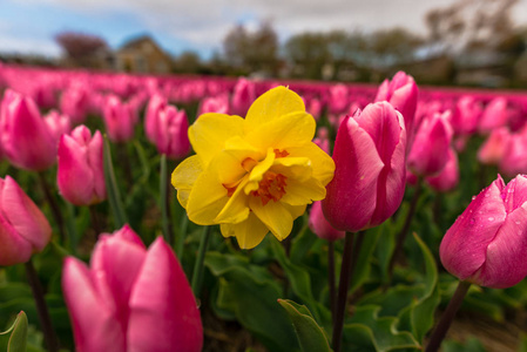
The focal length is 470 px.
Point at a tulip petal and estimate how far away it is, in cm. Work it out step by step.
Location: (352, 178)
Endpoints: (348, 230), (356, 121)
Span in pixels = sqrt((356 - 348)^2 + (230 - 121)^2) = 109 px
Real span: about 5.4 cm
Distance from the camera = focal length * real span / span in pixels = 470 * 5.4 / 109 = 23.3 cm
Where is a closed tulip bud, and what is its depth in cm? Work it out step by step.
Location: (367, 169)
Endpoints: (351, 230), (384, 102)
Span in pixels = sqrt((384 - 351)^2 + (230 - 102)^2) = 132 px
Real span: about 6.5 cm
Distance from the camera = focal length * real span / span in pixels = 470 * 6.5 / 132 = 23.1 cm
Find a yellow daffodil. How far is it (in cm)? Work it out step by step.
Location: (254, 169)
Endpoints: (189, 218), (313, 122)
Span in pixels = sqrt((313 - 189)^2 + (218 - 122)^2) = 157 px
Real span: about 7.4 cm
Distance from the camera = focal length * real span / span in pixels = 470 * 7.4 / 157 = 22.2 cm
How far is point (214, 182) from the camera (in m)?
0.219
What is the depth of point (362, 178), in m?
0.233
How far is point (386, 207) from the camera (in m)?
0.245
